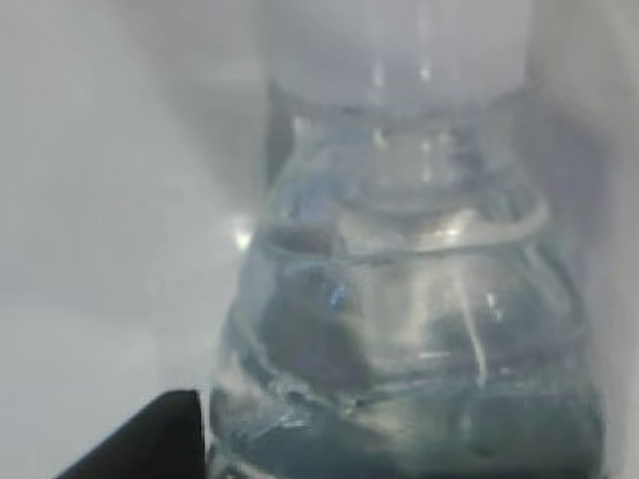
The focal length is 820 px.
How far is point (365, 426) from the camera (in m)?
0.13
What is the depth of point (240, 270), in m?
0.15
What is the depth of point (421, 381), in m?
0.13
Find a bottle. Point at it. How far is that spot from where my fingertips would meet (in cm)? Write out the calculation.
Where the fingertips would meet: at (434, 448), depth ≈ 12.0 cm
Bottle: at (405, 464), depth ≈ 12.8 cm
Forward = object depth - fingertip depth = 12.8 - 12.0 = 0.8 cm
Right of the fingertips ≈ -0.4 cm
Down from the fingertips ≈ 0.5 cm
Total distance = √(forward² + right² + down²) = √(0.8² + (-0.4)² + 0.5²) = 1.0 cm
